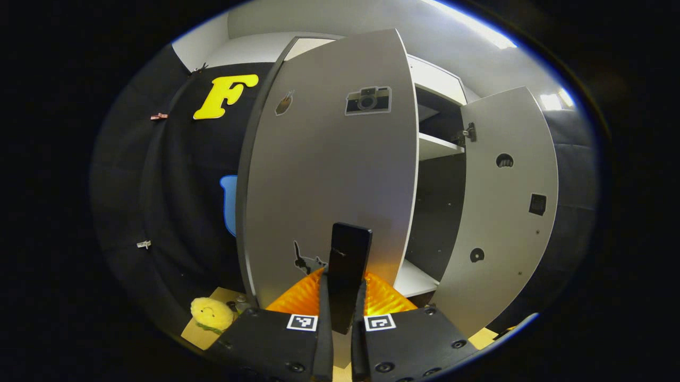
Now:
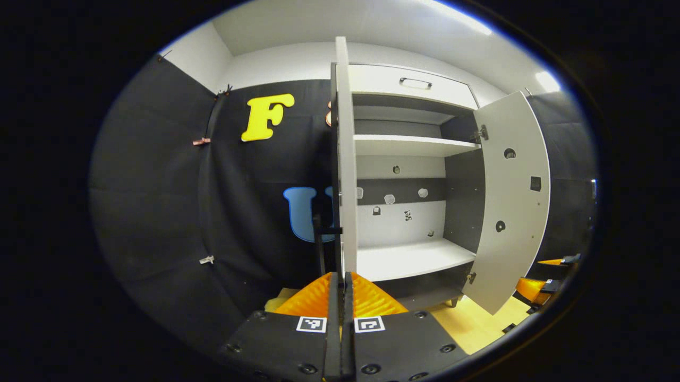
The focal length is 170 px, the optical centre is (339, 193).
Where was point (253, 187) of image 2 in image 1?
[192, 170]
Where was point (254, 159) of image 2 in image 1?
[199, 140]
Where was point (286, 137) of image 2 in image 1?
[235, 118]
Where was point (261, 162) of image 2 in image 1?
[205, 143]
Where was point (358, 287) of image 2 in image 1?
on the gripper
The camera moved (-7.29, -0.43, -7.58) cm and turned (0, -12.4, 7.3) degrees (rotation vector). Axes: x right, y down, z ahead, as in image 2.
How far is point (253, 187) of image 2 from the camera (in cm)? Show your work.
In image 1: (192, 170)
Lens distortion: too large to triangulate
Estimated depth ≈ 55.7 cm
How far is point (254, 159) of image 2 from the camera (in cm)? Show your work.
In image 1: (199, 140)
Lens distortion: too large to triangulate
Estimated depth ≈ 55.7 cm
